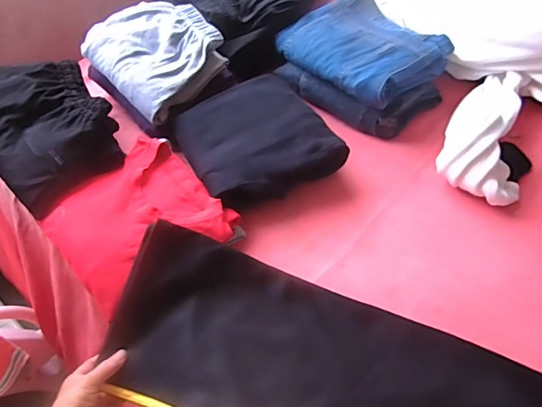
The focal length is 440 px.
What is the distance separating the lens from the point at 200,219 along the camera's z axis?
59.6 centimetres

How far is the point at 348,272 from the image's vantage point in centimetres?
61.6

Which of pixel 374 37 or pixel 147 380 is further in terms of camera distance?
pixel 374 37

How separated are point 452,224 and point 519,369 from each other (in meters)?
0.200

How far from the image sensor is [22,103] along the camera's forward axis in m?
0.661

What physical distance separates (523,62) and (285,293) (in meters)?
0.539

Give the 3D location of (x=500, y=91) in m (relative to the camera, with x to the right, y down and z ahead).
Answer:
(0.355, -0.174, 0.777)

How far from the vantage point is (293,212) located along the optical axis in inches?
26.97

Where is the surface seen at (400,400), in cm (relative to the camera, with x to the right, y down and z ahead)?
(13.6, 21.3, 49.4)

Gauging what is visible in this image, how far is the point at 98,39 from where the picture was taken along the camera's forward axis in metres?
0.728

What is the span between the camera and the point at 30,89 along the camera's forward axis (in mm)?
664

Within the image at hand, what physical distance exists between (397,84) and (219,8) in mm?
342

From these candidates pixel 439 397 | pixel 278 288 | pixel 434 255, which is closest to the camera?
pixel 439 397

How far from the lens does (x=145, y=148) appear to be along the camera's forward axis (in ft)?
2.202

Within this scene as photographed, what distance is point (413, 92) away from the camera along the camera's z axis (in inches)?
31.81

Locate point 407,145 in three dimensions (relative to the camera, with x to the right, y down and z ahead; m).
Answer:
(0.216, -0.093, 0.773)

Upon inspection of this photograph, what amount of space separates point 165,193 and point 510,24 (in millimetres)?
688

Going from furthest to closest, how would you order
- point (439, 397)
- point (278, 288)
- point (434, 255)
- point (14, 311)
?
point (14, 311) > point (434, 255) > point (278, 288) > point (439, 397)

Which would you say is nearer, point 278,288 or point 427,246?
point 278,288

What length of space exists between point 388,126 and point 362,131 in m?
0.042

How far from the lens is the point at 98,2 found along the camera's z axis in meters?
0.991

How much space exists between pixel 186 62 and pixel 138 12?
14.0 cm
